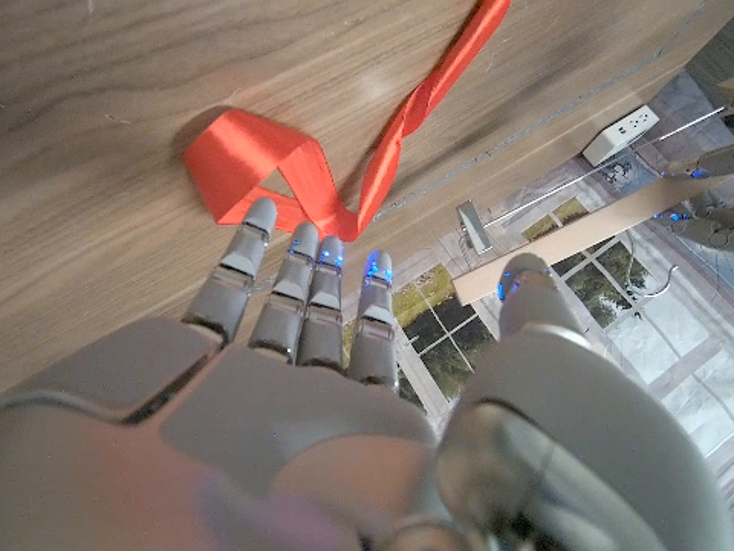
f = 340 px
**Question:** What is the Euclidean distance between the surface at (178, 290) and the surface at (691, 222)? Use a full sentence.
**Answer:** The actual distance between the surface at (178, 290) and the surface at (691, 222) is close to 510 mm.

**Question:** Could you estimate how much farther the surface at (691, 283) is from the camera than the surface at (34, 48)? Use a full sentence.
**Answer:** Taking the surface at (34, 48) as the reference, the surface at (691, 283) is farther away by 589 mm.

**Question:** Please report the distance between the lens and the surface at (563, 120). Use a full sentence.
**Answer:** In this image, the depth of the surface at (563, 120) is roughly 588 mm.

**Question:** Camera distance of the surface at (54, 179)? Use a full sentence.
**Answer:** As far as I can tell, the surface at (54, 179) is 187 mm from the camera.

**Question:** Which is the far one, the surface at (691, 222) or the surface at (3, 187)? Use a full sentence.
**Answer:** As for the surface at (691, 222) and the surface at (3, 187), the farther away is the surface at (691, 222).

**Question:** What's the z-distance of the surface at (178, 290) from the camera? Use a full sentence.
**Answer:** The distance from the camera to the surface at (178, 290) is 342 mm.

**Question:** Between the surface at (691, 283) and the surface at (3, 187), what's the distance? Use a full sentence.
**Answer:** As the crow flies, the surface at (691, 283) to the surface at (3, 187) is 1032 mm.

